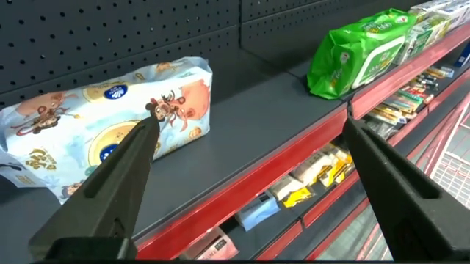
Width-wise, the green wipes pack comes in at 10 cm.
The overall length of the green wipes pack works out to 20 cm.
